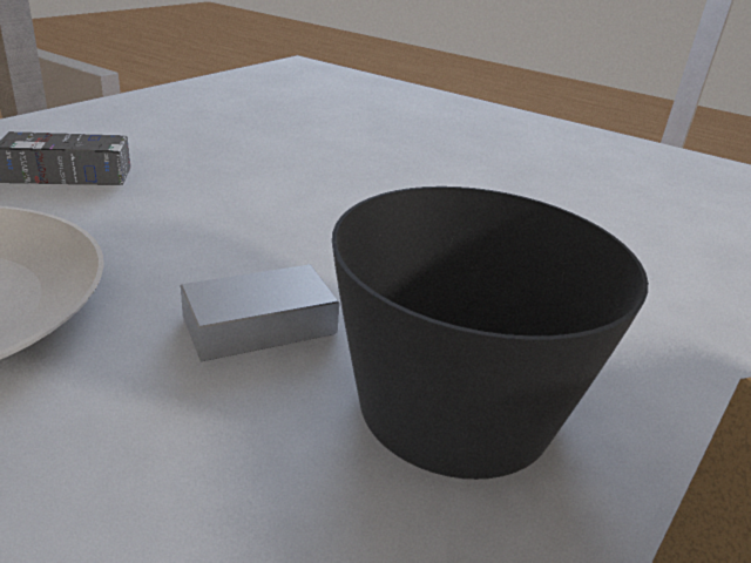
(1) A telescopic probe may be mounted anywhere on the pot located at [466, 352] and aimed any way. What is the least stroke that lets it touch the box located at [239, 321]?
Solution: ~2.4 cm.
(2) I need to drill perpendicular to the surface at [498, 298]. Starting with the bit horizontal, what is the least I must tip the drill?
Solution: ~12°.
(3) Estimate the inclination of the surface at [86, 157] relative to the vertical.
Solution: ~1°.
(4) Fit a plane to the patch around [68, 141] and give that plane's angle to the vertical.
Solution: ~90°.
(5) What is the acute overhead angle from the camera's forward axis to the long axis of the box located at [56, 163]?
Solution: ~78°.
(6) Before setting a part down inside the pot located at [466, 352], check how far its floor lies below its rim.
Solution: ~7.0 cm.
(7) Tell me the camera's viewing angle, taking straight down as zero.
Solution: ~59°.
